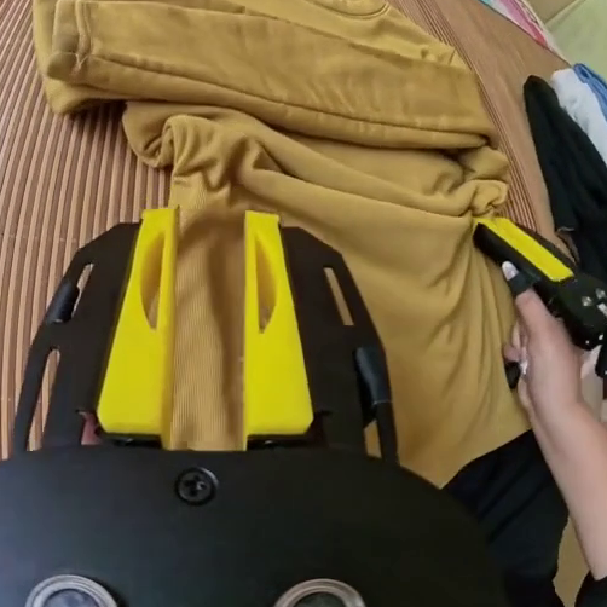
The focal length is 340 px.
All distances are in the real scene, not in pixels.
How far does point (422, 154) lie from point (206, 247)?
229 mm

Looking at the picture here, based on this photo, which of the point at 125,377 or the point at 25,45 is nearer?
the point at 125,377

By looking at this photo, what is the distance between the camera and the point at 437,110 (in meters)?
0.290

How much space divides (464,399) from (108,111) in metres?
0.362

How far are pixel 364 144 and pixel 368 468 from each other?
26.3cm

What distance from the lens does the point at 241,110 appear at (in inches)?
8.08

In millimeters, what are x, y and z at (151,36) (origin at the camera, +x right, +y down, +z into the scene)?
(-92, -172, 161)

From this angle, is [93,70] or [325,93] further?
[325,93]

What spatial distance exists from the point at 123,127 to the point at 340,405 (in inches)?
8.56

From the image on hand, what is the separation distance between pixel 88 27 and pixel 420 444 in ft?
1.249

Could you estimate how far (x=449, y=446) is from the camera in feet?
0.912

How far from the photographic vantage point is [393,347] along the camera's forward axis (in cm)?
25.6

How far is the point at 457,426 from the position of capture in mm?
282

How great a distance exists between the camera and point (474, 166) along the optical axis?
13.12 inches

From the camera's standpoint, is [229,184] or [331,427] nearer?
[331,427]

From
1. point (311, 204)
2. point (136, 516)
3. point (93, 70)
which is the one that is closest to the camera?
point (136, 516)

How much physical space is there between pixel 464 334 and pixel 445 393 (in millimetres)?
54

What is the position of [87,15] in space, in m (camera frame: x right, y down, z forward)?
(-0.132, -0.184, 0.135)

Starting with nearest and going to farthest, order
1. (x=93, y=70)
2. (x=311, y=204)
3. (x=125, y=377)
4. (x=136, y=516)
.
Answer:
(x=136, y=516)
(x=125, y=377)
(x=93, y=70)
(x=311, y=204)

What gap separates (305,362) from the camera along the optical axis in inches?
3.20

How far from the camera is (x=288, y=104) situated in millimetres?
217

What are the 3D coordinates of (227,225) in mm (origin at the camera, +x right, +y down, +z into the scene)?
(-47, -48, 207)

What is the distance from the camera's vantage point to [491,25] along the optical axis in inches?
22.89
